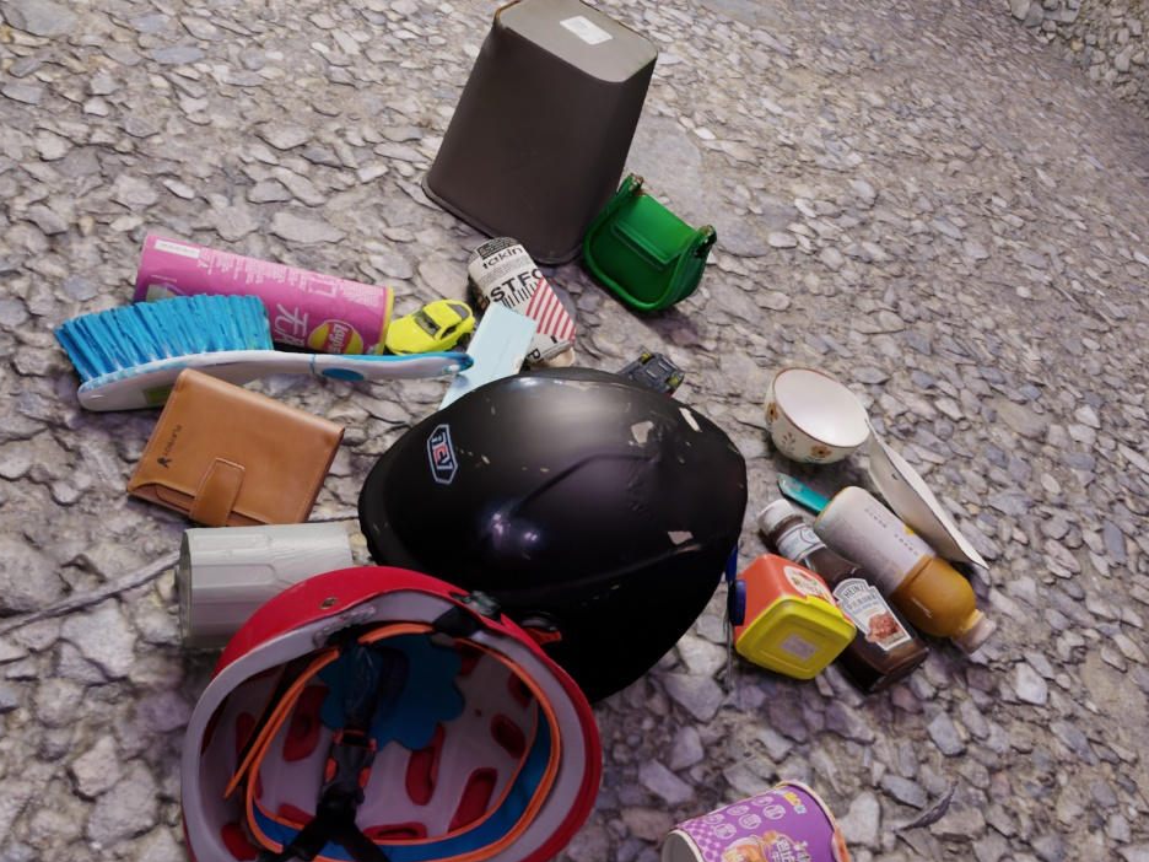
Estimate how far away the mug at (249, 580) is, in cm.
77.7
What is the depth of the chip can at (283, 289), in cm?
98.9
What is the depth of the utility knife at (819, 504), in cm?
113.6
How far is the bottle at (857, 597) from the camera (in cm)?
103.4
